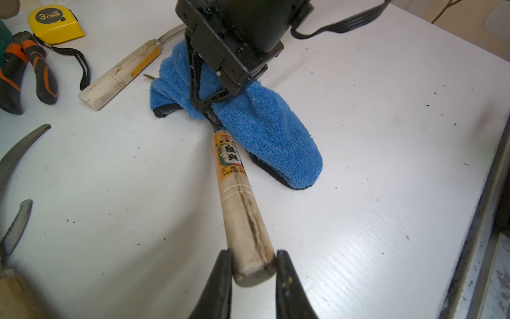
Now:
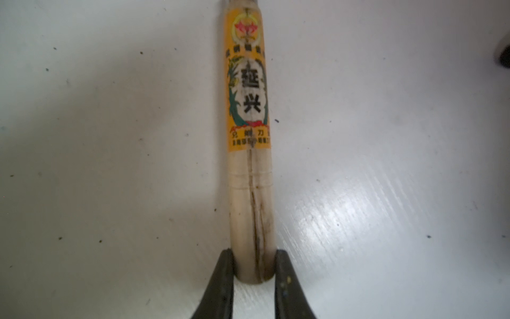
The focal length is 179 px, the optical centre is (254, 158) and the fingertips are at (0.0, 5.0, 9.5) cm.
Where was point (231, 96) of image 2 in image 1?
[220, 157]
